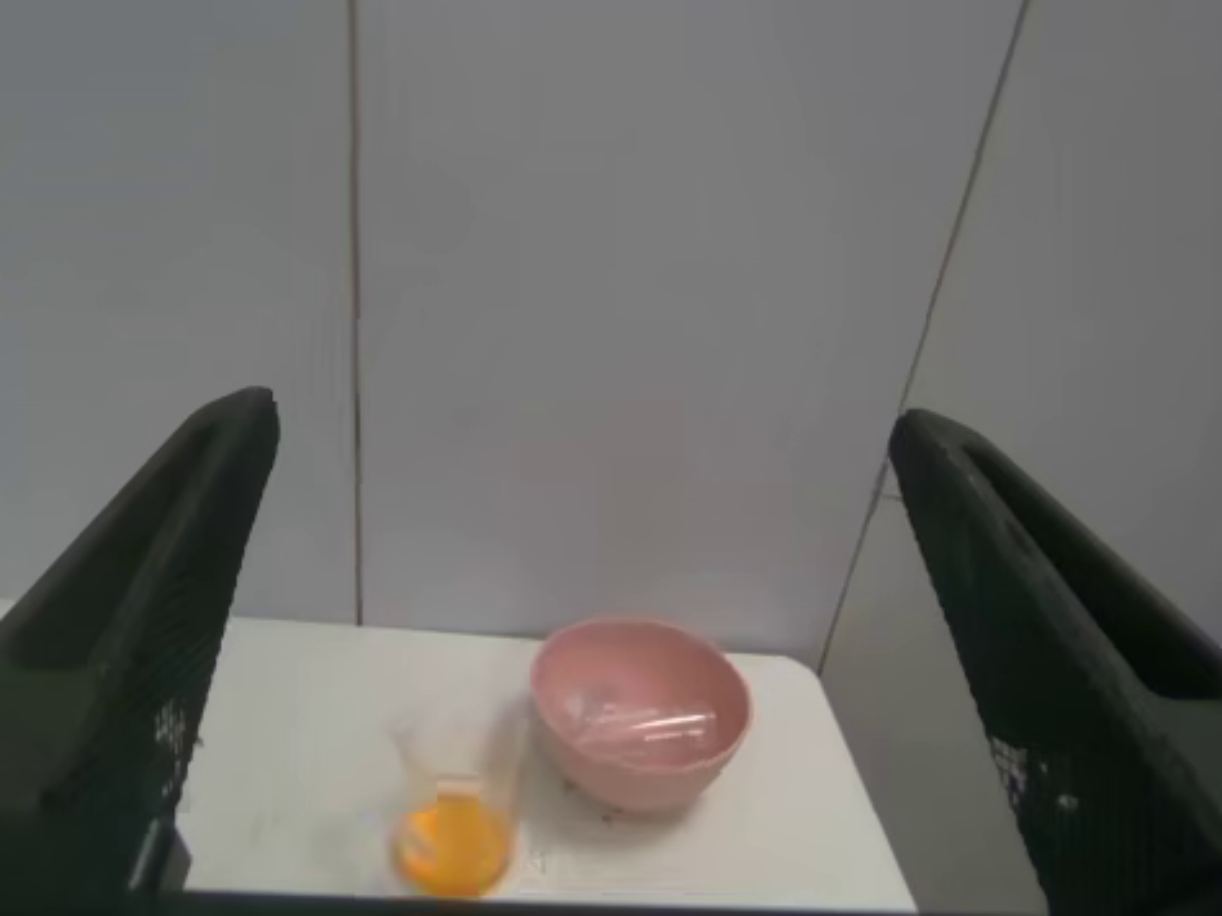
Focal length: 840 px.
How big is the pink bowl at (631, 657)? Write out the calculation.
Actual span ≈ 14.5 cm
Opposite edges: (536, 662), (730, 758)
Span in the image = √((730 - 536)² + (758 - 662)²) = 216 px
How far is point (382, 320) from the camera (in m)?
0.59
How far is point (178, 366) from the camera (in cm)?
60.8
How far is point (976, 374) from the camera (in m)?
0.60
